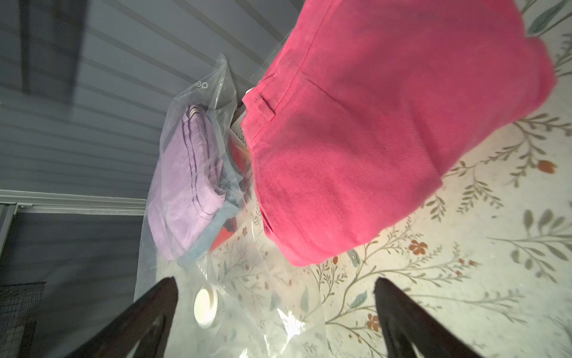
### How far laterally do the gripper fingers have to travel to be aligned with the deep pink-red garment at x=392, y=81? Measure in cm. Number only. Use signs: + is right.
8.8

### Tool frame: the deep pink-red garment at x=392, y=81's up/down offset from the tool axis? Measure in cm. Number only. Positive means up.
8.0

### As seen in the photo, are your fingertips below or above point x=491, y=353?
above

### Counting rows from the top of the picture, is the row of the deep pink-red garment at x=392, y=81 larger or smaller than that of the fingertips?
smaller

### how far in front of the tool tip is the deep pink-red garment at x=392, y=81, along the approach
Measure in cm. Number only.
11.0

